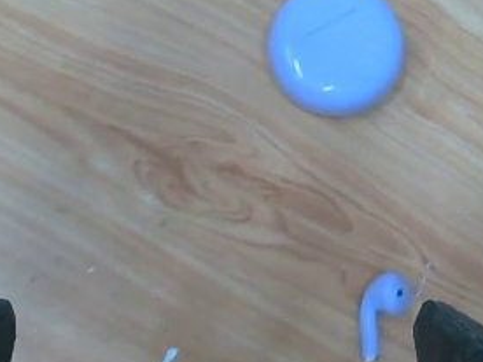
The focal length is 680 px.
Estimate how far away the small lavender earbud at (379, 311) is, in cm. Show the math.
Actual size ≈ 2.7 cm
Endpoints: (361, 340), (401, 277)
Size in pixels = √((401 − 361)² + (340 − 277)²) = 75 px
Distance from the camera = focal length × actual size ÷ size in pixels = 680 × 2.7 ÷ 75 = 24.5 cm
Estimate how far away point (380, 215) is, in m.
0.256
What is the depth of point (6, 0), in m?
0.254
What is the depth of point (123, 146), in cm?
25.1
